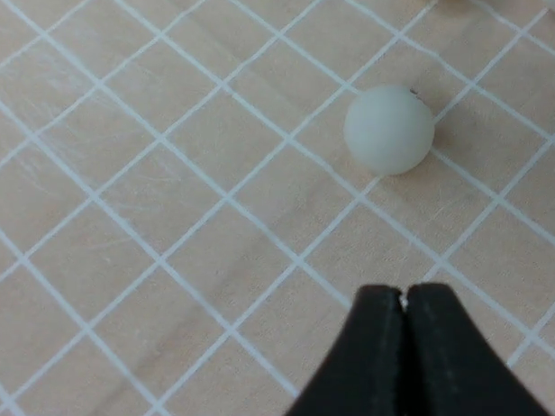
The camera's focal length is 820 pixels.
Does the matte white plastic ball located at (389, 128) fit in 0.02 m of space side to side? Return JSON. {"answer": false}
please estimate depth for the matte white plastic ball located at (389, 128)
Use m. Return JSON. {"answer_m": 0.346}
